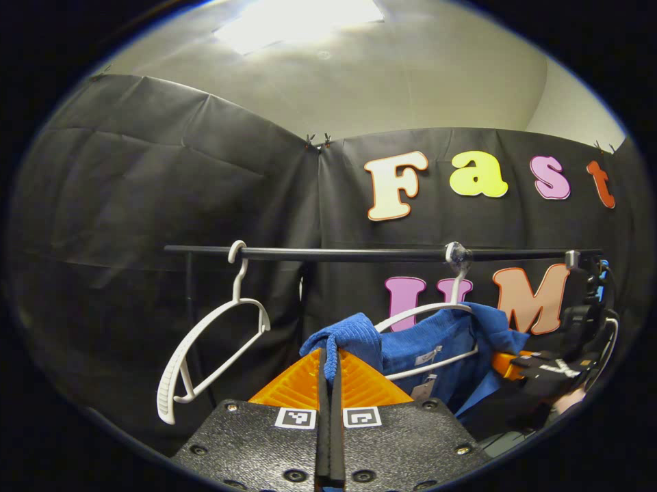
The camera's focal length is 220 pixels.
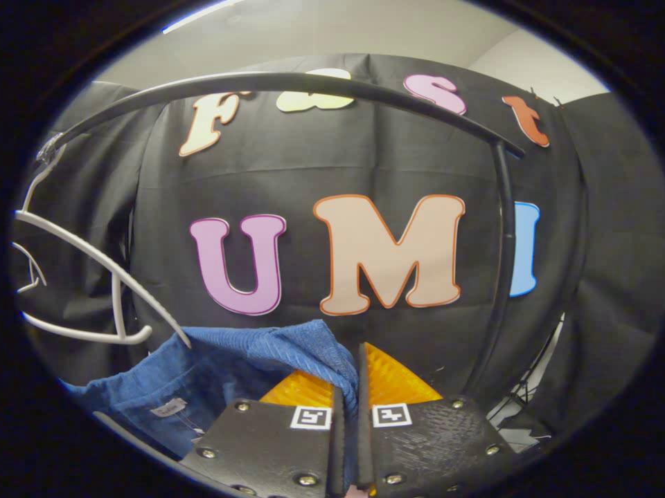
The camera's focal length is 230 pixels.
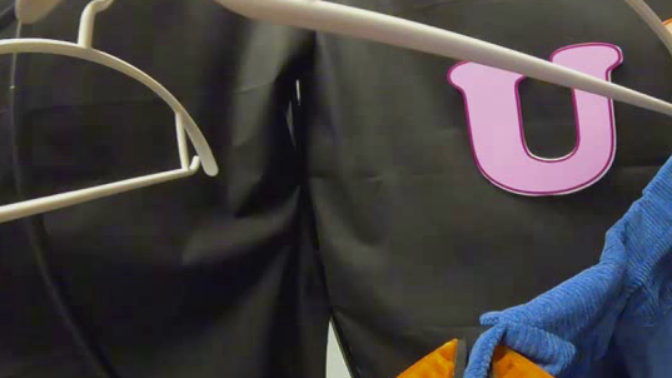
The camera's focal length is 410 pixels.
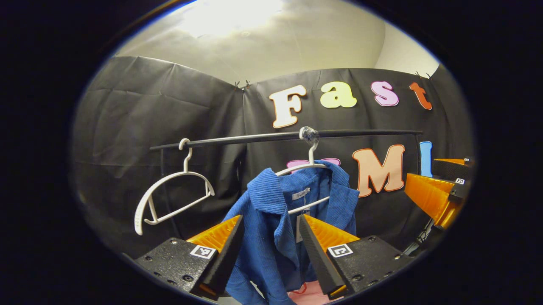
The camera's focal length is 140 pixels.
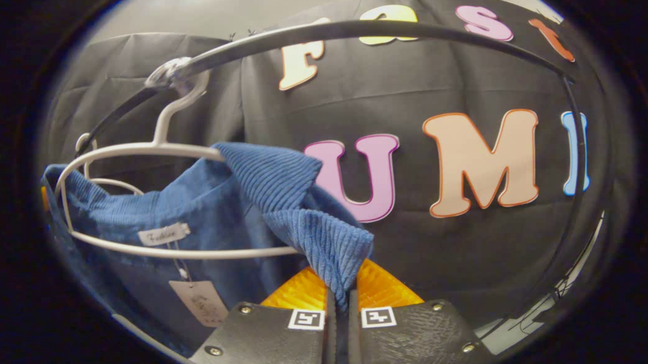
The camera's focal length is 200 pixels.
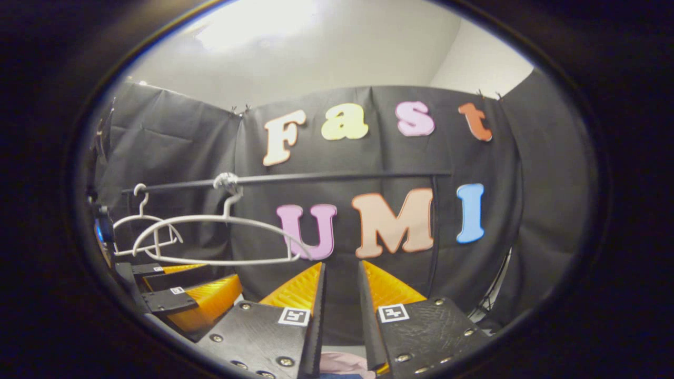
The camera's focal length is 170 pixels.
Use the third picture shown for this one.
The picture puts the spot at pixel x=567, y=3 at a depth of 51 cm.
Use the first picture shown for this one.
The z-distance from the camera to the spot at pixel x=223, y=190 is 61 cm.
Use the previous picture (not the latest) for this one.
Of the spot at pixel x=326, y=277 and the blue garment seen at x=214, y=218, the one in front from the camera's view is the spot at pixel x=326, y=277.
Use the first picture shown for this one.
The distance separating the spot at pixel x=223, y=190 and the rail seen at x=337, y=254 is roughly 53 cm.
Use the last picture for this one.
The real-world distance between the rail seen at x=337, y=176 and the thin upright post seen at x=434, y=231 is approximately 29 cm.
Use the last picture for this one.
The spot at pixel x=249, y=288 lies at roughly 77 cm from the camera.
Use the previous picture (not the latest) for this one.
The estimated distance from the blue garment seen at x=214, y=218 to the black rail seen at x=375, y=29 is 21 cm.
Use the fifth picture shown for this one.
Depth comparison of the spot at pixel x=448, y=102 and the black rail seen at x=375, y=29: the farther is the spot at pixel x=448, y=102.
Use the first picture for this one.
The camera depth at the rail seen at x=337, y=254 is 26 cm.
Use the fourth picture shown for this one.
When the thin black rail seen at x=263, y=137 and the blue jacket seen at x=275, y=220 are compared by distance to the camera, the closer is the blue jacket.
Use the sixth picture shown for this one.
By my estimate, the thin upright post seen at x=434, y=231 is 37 cm from the camera.
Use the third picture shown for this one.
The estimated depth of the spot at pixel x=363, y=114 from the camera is 82 cm.
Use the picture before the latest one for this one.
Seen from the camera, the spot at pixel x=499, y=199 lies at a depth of 38 cm.
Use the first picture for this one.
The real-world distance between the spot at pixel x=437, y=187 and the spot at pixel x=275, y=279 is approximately 72 cm.
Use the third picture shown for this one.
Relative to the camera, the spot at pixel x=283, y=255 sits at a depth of 80 cm.
